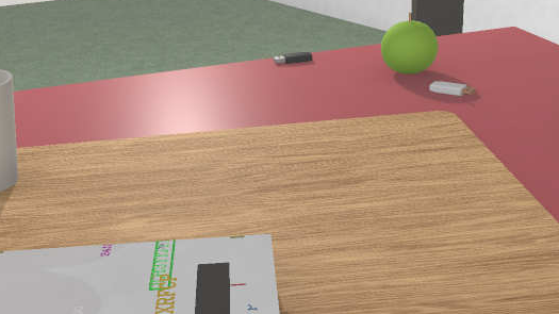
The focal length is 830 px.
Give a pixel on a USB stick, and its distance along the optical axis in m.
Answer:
(294, 58), 0.975 m

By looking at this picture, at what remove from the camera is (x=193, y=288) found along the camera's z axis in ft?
1.556

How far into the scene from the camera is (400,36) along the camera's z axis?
88.6cm

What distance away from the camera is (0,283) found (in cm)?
48.8

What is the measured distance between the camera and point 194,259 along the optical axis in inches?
19.94

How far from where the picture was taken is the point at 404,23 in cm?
89.8

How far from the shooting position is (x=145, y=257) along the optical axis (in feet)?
1.678

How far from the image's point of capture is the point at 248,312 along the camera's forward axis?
0.450 m

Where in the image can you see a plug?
(451,88)

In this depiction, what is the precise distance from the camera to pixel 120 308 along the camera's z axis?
18.05 inches
